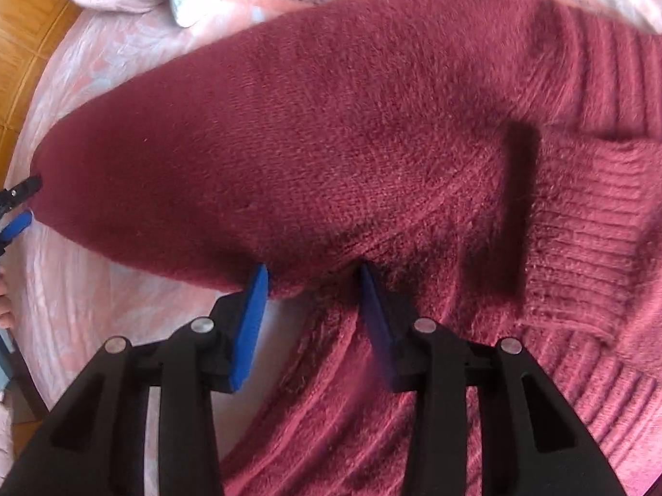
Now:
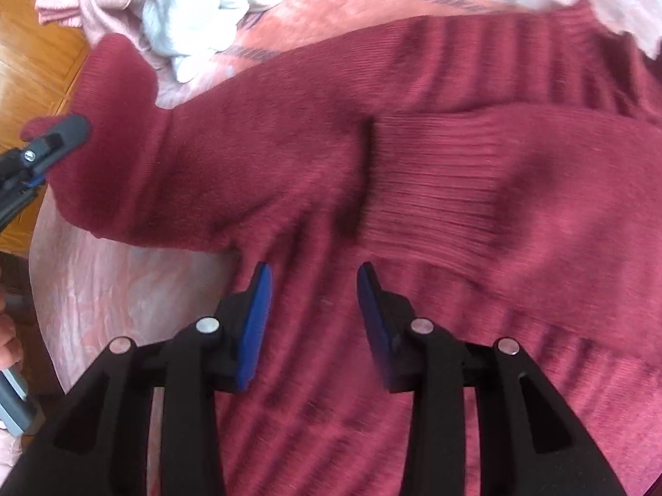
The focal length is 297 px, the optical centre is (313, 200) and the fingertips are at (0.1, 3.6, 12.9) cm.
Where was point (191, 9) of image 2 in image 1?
out of view
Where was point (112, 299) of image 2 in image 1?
[92, 324]
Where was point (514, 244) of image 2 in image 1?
[640, 303]
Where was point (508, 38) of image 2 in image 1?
[629, 54]
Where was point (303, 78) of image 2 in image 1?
[403, 38]
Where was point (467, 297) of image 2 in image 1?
[593, 356]
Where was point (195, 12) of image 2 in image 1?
out of view
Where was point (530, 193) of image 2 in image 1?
[659, 249]
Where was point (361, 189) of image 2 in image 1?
[506, 228]
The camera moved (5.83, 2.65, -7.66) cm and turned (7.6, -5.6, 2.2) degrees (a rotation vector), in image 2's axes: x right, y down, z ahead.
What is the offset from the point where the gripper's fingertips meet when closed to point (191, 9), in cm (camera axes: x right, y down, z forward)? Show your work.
In image 1: out of view, so can't triangulate
Estimated depth ≈ 21.8 cm
Right of the camera ≈ -11.4 cm
Down from the camera ≈ -17.9 cm
From the fingertips = (right, down, depth) - fingertips = (-11.4, -17.9, 21.8) - (0.1, 3.6, 12.9) = (-11.5, -21.5, 8.9) cm
Would the fingertips close on that exact spot? no
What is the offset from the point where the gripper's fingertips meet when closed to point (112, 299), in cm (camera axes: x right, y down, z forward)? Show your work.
In image 1: (92, 324)
Lens distortion: too large to triangulate
Estimated depth ≈ 25.0 cm
Right of the camera ≈ -21.4 cm
Down from the camera ≈ 10.5 cm
From the fingertips = (right, down, depth) - fingertips = (-21.4, 10.5, 25.0) - (0.1, 3.6, 12.9) = (-21.5, 6.9, 12.1) cm
Would the fingertips close on that exact spot? no
